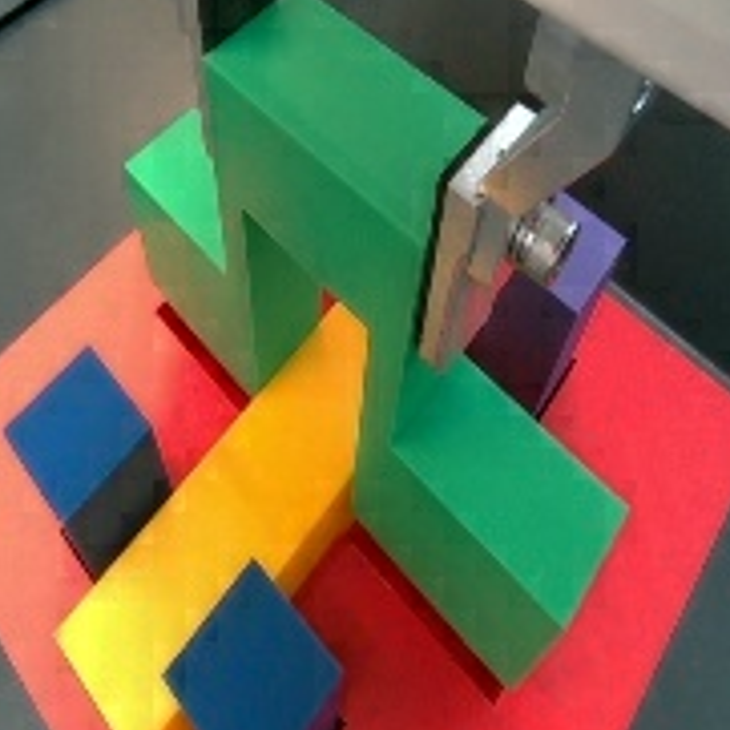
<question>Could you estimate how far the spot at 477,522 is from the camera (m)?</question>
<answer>0.156 meters, roughly.</answer>
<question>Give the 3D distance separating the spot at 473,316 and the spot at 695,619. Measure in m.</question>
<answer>Looks like 0.197 meters.</answer>
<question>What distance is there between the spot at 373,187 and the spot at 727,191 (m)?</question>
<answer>The distance is about 0.220 meters.</answer>
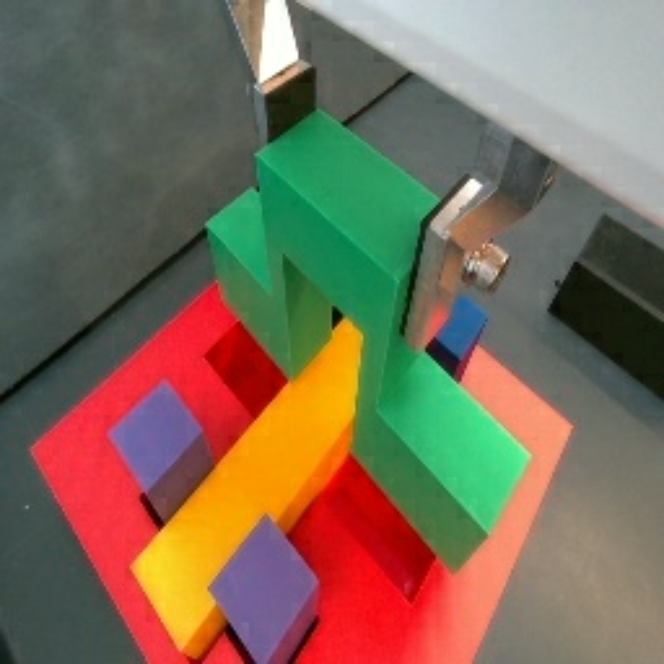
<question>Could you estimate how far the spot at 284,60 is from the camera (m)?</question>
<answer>0.142 meters, roughly.</answer>
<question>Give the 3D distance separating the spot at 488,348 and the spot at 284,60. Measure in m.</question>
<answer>Looks like 0.263 meters.</answer>
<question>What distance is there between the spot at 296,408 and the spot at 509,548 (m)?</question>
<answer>The distance is about 0.126 meters.</answer>
